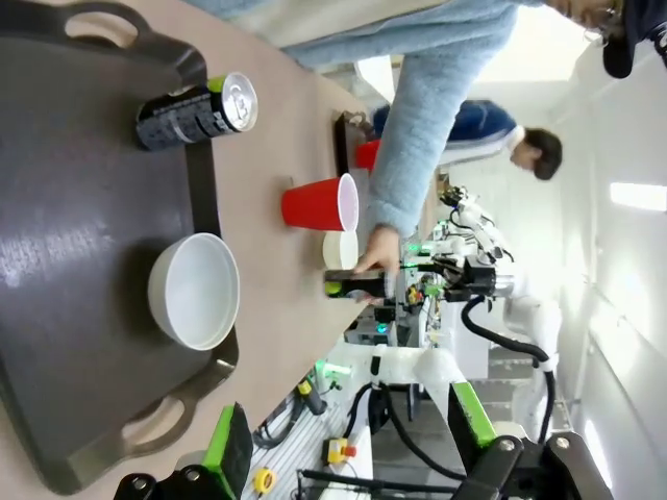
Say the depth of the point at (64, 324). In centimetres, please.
Looks like 26.1 cm.
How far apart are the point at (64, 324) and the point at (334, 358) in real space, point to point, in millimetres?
~905 mm
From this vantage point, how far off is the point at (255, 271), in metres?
0.544 m, roughly.
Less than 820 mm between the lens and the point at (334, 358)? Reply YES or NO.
NO
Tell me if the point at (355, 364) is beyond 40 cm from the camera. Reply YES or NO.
YES
